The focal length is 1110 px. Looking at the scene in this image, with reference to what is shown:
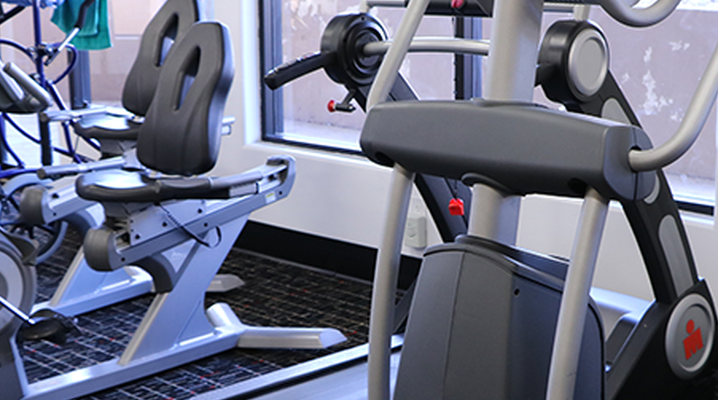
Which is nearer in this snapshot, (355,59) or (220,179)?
(355,59)

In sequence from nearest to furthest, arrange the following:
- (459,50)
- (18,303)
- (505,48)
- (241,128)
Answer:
(505,48) → (459,50) → (18,303) → (241,128)

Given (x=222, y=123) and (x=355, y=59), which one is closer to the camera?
(x=355, y=59)

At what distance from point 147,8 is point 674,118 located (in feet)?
10.7

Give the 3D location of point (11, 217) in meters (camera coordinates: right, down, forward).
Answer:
(-1.48, 0.08, 4.86)

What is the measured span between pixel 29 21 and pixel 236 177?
11.6 ft

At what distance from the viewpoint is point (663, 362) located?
3191 millimetres

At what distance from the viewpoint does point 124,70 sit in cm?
645

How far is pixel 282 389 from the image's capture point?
3400mm

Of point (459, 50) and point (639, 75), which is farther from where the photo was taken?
point (639, 75)

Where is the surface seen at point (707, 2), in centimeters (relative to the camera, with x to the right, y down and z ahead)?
(123, -70, 386)

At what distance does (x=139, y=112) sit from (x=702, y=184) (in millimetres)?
2093

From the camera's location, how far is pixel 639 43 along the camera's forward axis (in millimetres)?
4089

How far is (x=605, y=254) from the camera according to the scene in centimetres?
405

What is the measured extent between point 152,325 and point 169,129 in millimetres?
686

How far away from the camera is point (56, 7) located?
5.83 meters

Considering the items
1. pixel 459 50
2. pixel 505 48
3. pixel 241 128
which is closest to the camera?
pixel 505 48

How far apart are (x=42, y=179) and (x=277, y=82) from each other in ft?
7.15

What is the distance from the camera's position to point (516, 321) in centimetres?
169

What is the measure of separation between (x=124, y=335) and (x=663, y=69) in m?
2.29

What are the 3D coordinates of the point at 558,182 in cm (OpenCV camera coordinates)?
(30, -3, 164)

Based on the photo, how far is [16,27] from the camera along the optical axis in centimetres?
708

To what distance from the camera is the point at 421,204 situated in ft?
15.3
